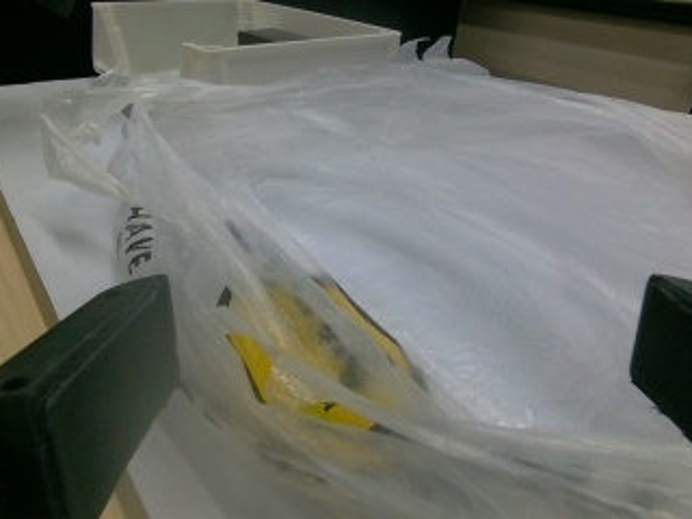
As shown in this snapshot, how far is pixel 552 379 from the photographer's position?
19.4 centimetres

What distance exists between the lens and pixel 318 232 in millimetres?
286

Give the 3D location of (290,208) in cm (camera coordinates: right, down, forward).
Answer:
(-3.5, -3.3, 30.7)

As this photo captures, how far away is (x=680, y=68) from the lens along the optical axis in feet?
4.062

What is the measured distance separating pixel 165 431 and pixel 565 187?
30.5cm

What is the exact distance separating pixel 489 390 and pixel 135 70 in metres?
0.588

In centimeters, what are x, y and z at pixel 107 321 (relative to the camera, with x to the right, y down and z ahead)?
(-3.5, 0.9, 7.0)

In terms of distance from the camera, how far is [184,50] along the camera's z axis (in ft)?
1.119

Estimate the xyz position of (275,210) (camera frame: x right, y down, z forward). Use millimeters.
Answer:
(-45, -31, 303)

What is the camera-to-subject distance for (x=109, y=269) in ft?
0.823

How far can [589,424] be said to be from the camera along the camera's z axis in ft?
0.574

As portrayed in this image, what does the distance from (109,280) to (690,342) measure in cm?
24.5

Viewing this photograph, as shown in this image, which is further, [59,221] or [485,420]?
[59,221]

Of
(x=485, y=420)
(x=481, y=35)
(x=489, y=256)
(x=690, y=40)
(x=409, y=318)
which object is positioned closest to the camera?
(x=485, y=420)

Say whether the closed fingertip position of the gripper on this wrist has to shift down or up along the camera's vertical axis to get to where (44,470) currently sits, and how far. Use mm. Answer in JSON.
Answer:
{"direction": "down", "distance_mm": 18}

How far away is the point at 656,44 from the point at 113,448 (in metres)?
1.608

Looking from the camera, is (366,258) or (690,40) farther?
(690,40)

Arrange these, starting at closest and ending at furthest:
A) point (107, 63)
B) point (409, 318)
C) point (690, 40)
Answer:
point (409, 318)
point (107, 63)
point (690, 40)

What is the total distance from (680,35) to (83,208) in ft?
4.914

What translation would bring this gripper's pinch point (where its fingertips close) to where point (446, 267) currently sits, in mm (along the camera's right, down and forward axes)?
(43, -2, 146)

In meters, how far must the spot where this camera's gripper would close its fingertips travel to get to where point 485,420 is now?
0.095

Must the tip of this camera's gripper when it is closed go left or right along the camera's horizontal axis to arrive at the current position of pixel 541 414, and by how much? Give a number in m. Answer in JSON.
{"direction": "right", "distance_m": 0.064}

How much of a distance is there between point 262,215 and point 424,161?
0.149m

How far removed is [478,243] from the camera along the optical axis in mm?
278

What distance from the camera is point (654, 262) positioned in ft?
0.866

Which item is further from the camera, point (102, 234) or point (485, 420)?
point (102, 234)

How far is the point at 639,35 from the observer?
4.206 feet
